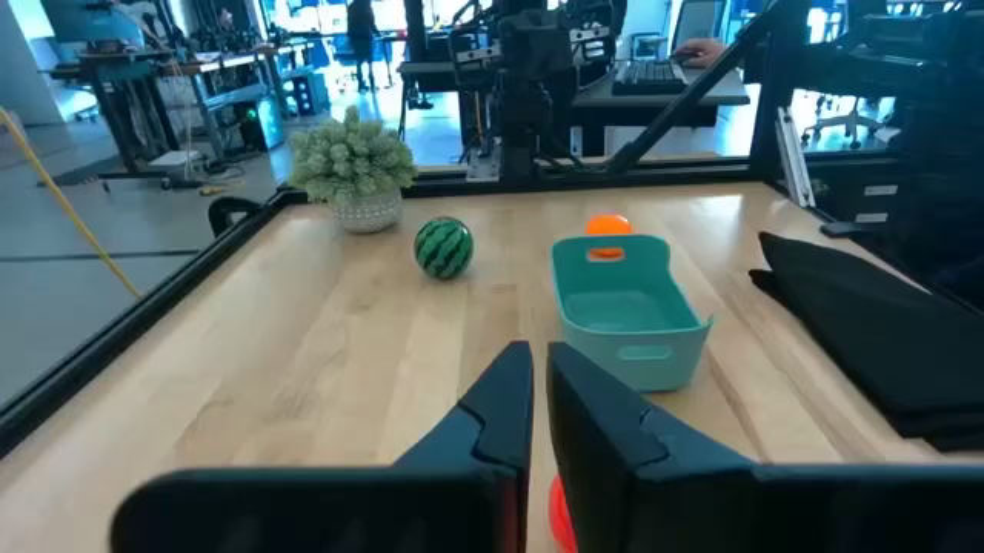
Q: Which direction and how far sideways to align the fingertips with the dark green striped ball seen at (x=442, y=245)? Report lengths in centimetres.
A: left 6.5
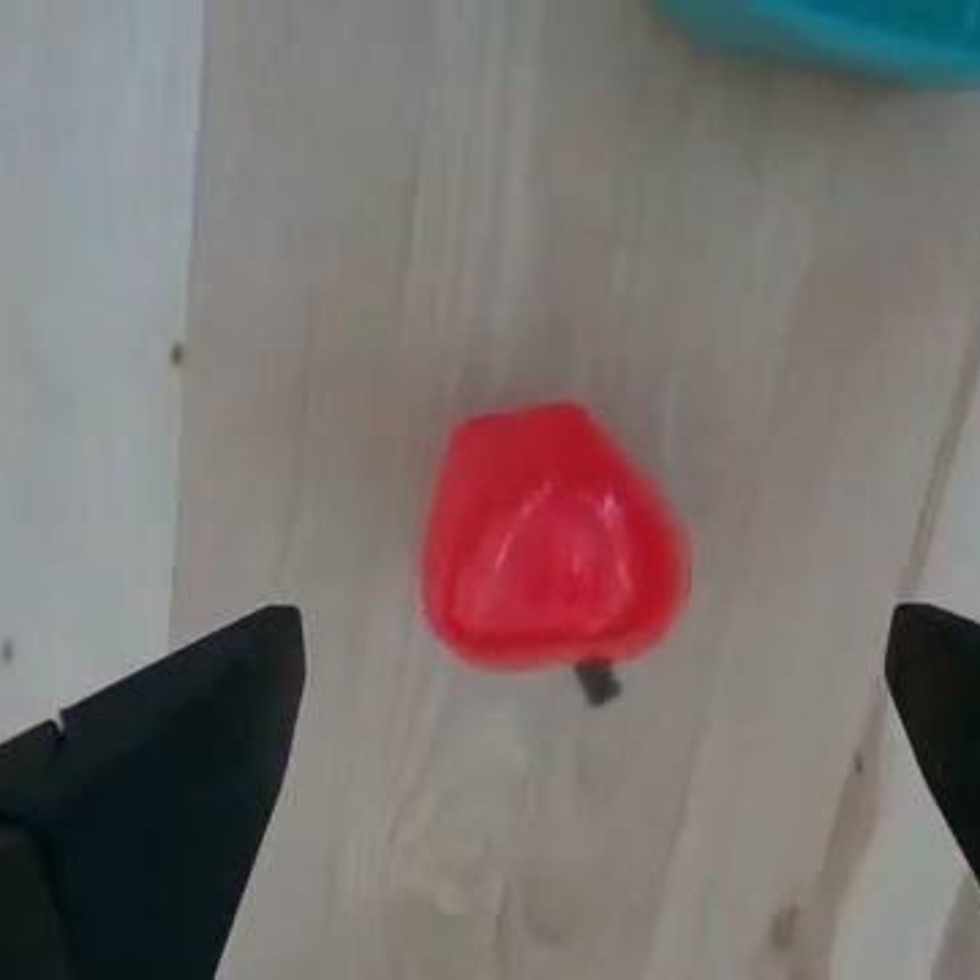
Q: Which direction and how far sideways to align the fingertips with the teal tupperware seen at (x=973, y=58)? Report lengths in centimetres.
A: right 6.1
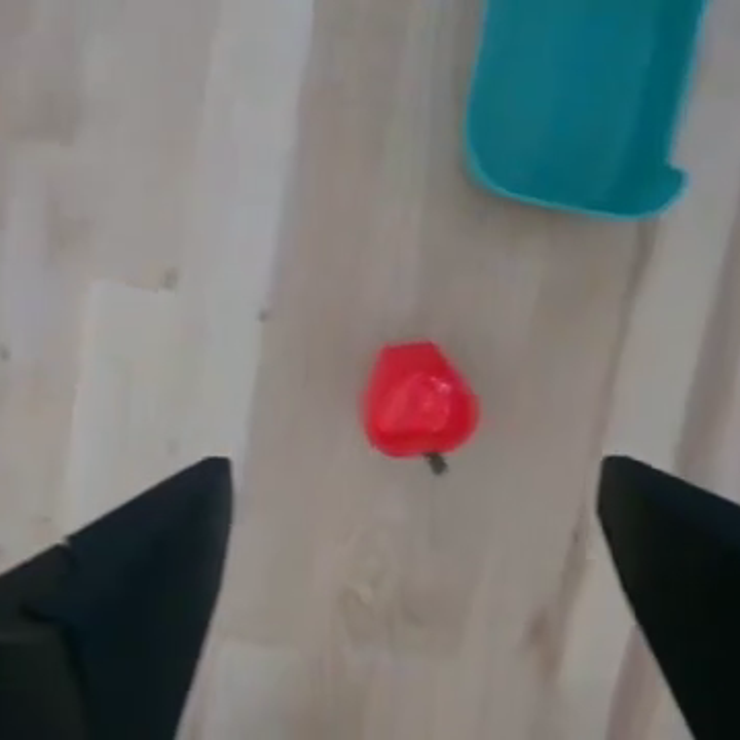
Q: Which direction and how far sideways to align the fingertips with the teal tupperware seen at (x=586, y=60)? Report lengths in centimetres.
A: right 10.2
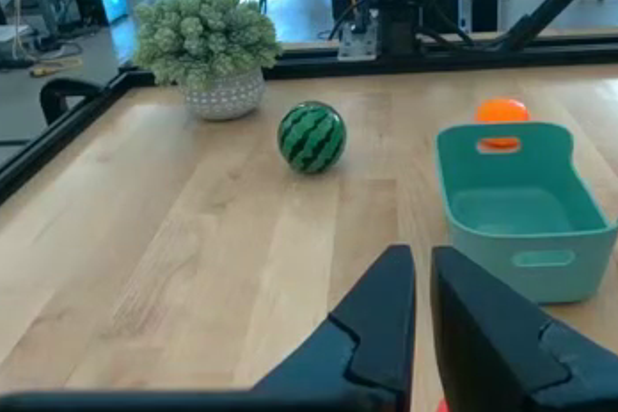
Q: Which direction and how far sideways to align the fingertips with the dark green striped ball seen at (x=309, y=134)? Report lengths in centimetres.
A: left 6.5
